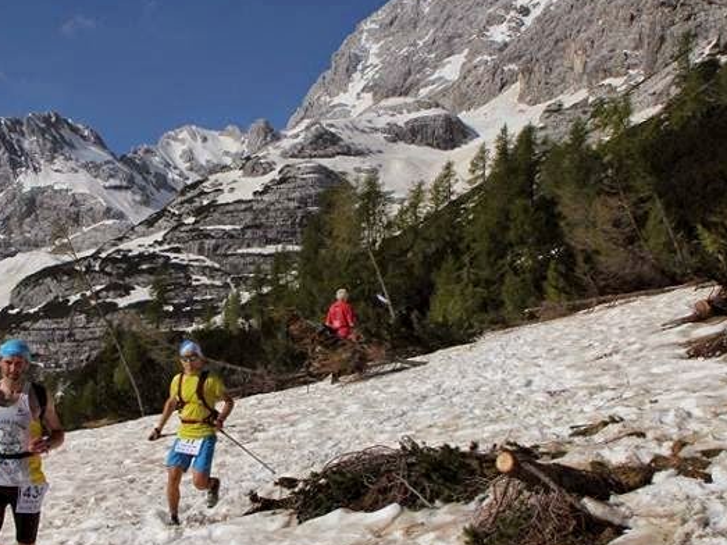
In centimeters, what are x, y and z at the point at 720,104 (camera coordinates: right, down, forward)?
(3210, -1545, 7777)

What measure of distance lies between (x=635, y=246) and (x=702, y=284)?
19.2 meters

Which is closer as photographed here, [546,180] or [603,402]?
[603,402]

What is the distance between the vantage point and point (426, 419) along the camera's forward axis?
41.6ft

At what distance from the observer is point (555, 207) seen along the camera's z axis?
197ft

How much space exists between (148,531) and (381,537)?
3.34 meters

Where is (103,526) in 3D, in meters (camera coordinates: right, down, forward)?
(-3.22, 3.13, 9.93)

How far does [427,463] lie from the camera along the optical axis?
8.25m

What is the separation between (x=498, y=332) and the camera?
82.6 feet

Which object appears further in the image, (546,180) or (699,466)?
(546,180)

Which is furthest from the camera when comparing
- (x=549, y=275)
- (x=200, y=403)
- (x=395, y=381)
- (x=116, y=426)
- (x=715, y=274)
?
(x=549, y=275)

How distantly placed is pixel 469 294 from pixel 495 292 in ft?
7.15

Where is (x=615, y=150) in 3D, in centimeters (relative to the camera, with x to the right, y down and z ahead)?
(1930, -961, 6569)

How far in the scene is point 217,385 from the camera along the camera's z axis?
34.3ft

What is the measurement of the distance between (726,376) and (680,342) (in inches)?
133

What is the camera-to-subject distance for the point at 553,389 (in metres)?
12.7

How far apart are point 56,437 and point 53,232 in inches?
1281

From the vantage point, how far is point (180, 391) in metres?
10.3

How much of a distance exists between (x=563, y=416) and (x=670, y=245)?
40.5 metres

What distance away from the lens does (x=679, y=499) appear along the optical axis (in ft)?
22.1

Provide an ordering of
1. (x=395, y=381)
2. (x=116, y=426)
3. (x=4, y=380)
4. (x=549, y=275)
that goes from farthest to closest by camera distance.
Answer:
(x=549, y=275) → (x=116, y=426) → (x=395, y=381) → (x=4, y=380)

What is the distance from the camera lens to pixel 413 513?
309 inches

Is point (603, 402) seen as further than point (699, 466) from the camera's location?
Yes
